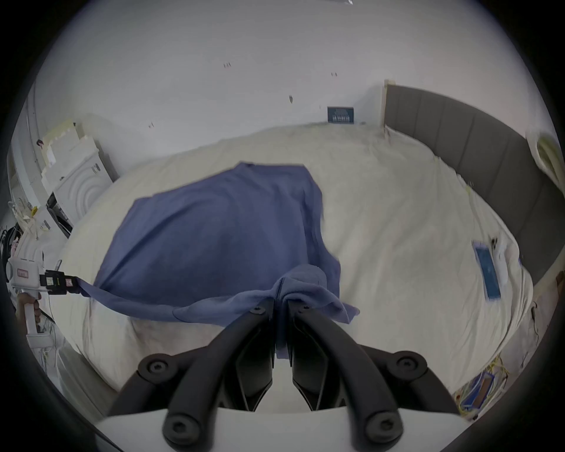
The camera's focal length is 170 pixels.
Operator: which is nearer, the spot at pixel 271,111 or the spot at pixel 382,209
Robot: spot at pixel 382,209
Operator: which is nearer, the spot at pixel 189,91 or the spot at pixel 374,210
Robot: spot at pixel 374,210
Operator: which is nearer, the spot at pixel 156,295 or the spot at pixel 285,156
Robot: spot at pixel 156,295
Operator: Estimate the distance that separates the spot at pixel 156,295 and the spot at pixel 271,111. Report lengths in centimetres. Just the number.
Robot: 104.4
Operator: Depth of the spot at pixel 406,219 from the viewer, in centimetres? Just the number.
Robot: 29.6
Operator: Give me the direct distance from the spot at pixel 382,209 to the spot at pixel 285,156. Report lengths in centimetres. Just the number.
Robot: 36.8
